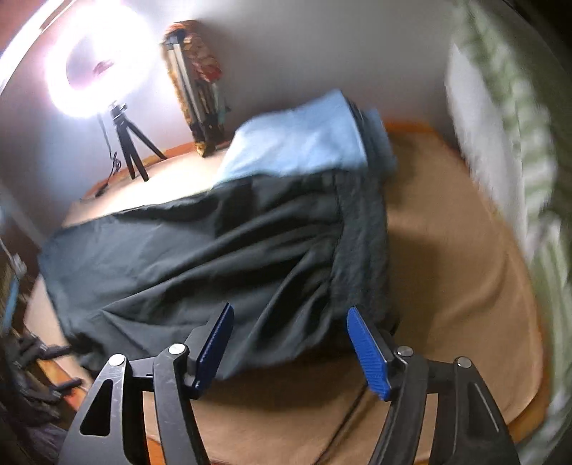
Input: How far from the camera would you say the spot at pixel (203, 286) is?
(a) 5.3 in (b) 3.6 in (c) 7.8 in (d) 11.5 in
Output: c
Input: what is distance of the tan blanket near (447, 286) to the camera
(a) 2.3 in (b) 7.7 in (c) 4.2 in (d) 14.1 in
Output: b
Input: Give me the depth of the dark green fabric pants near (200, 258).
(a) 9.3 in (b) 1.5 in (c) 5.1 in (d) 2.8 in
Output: a
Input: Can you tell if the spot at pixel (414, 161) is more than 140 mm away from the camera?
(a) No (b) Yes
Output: b
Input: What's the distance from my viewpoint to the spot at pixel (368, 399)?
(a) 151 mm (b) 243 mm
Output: a
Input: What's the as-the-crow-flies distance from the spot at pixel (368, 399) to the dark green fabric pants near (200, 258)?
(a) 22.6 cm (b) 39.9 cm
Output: a
